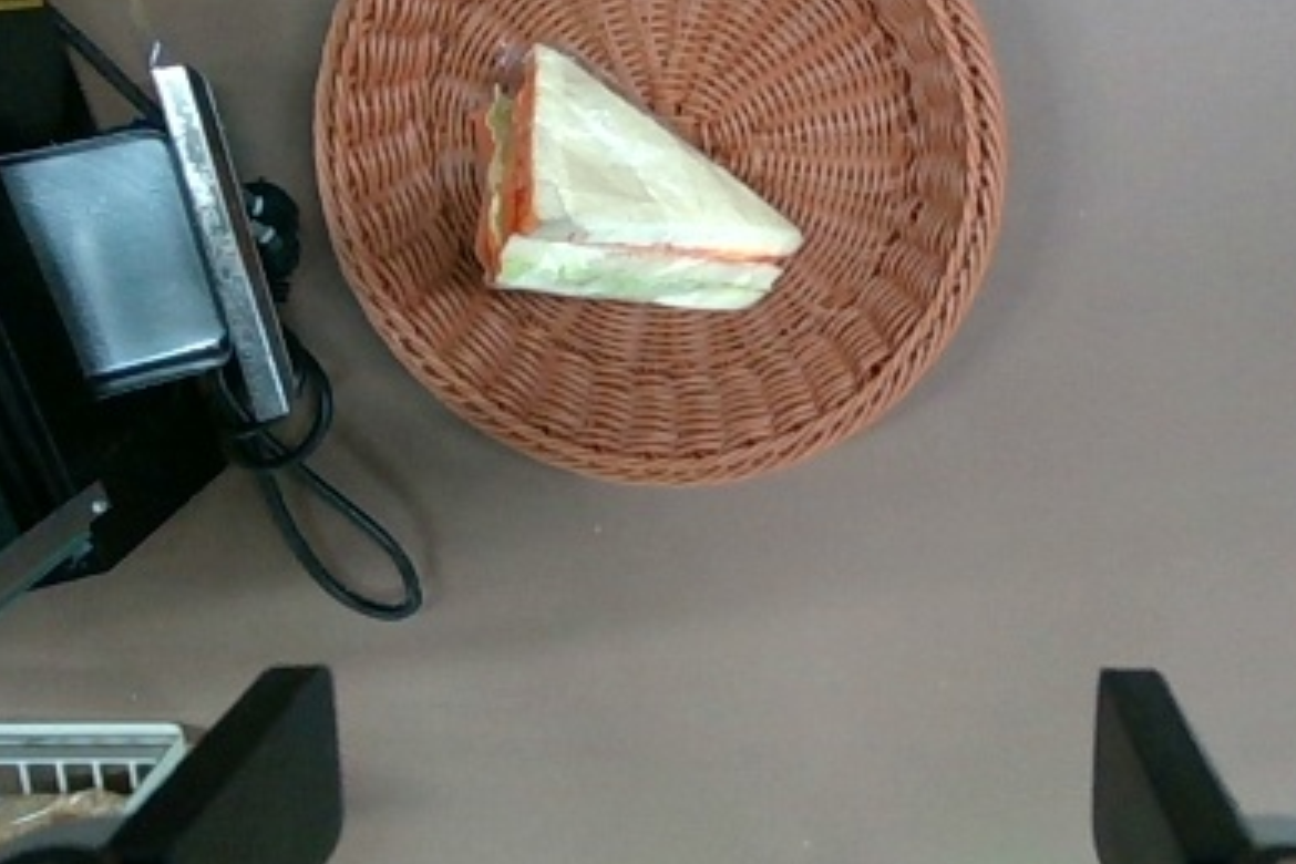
- Looking at the sandwich near (603,207), how wide is it?
- 12.2 cm
- How far is the sandwich near (603,207) from me, looking through this camera?
- 49.8 cm
